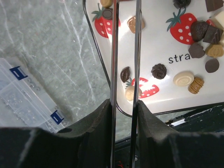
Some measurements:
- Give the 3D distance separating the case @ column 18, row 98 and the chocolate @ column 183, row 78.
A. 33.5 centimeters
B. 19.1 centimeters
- A
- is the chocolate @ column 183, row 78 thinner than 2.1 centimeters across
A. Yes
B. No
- B
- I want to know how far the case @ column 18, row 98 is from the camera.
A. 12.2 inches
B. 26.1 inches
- A
